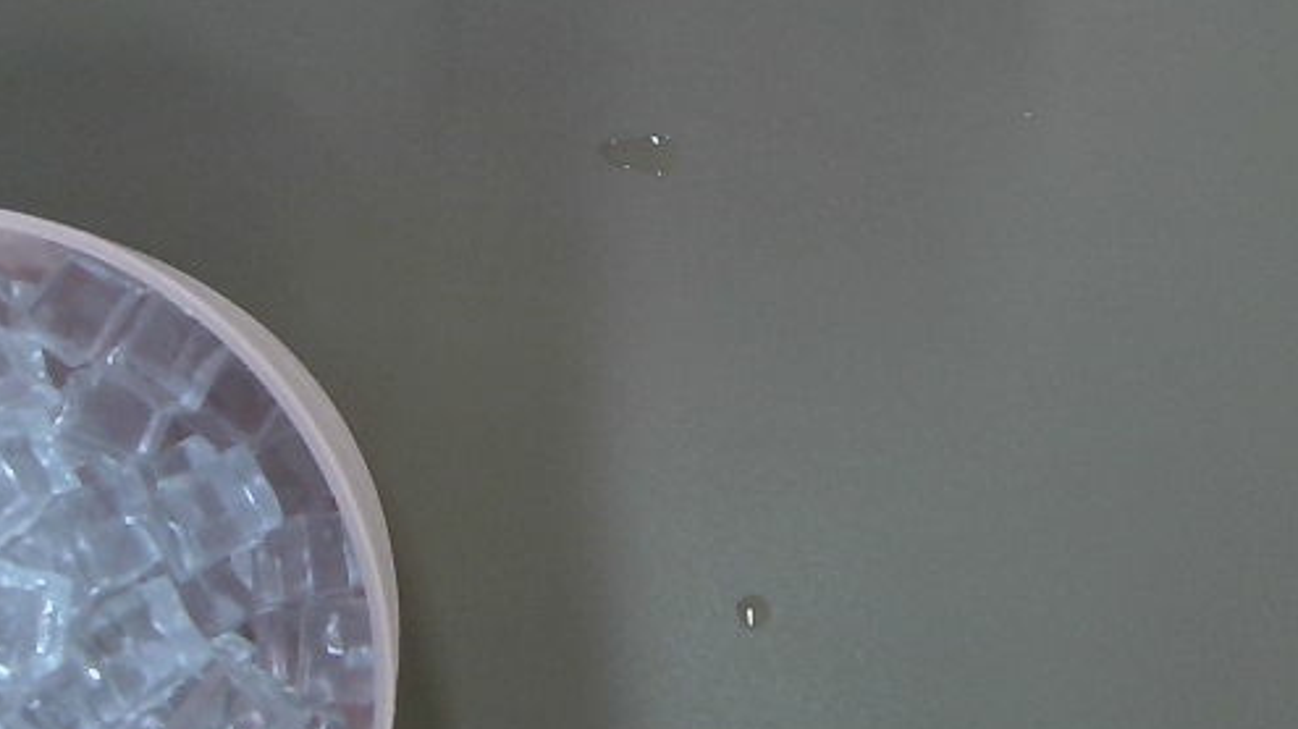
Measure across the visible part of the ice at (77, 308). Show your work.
Physical span ≈ 2.1 cm
Endpoints: (43, 287), (116, 333)
Span in the image = √((116 − 43)² + (333 − 287)²) = 86 px
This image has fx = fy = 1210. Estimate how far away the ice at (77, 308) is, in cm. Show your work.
Depth = focal length × physical span ÷ span in the image = 1210 × 2.1 ÷ 86 = 29.5 cm
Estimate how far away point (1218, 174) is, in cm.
34.2
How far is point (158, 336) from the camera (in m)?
0.29
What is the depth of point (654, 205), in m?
0.35
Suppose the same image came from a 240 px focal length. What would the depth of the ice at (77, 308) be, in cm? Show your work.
Depth = focal length × physical span ÷ span in the image = 240 × 2.1 ÷ 86 = 5.9 cm
